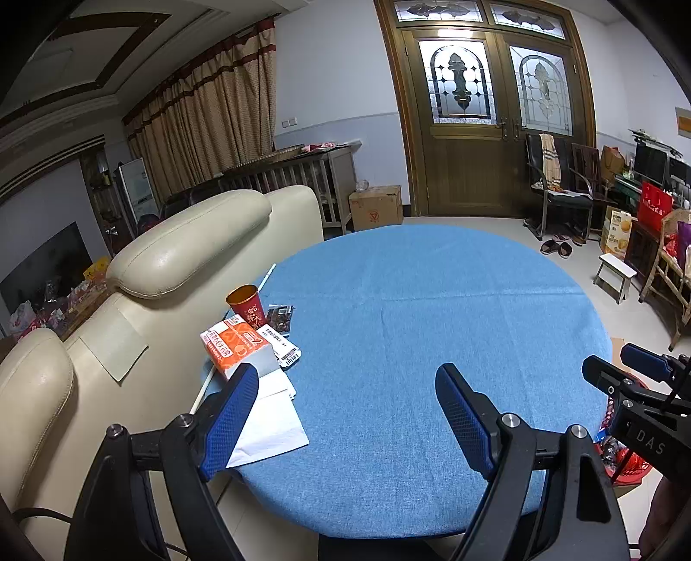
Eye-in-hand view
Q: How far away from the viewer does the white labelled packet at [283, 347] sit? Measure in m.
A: 0.453 meters
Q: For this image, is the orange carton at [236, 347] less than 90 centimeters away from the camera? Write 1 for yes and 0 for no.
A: 1
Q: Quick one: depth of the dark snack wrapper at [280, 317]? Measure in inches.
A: 21.3 inches
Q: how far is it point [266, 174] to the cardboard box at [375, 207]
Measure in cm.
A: 103.2 centimeters
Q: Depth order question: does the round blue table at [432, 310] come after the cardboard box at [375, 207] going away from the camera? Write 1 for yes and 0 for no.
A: 0
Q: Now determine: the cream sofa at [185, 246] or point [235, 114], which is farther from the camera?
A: Point [235, 114]
